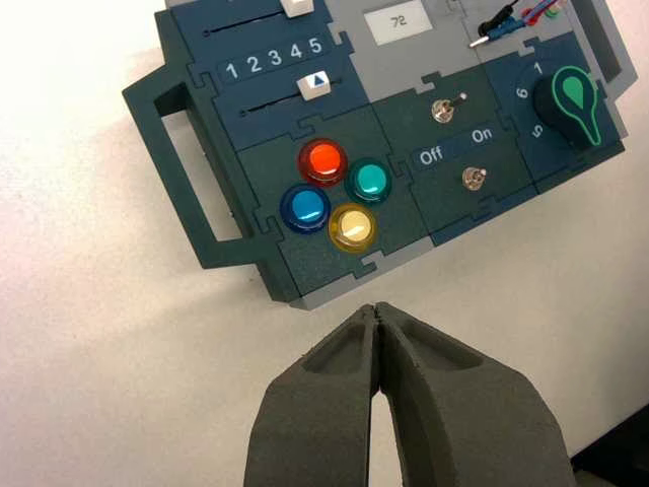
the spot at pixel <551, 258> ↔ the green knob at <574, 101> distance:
0.167 m
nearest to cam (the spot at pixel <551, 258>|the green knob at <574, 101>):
the green knob at <574, 101>
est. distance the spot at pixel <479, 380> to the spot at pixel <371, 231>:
0.209 m
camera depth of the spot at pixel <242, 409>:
0.347 m
